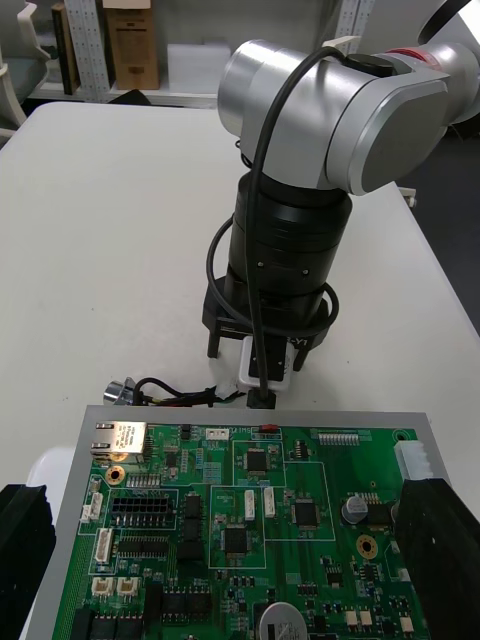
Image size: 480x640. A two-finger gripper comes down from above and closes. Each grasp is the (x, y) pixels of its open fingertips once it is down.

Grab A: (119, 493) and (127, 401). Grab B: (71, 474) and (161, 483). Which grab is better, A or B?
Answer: A

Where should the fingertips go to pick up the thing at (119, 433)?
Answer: [[115, 483], [129, 409]]

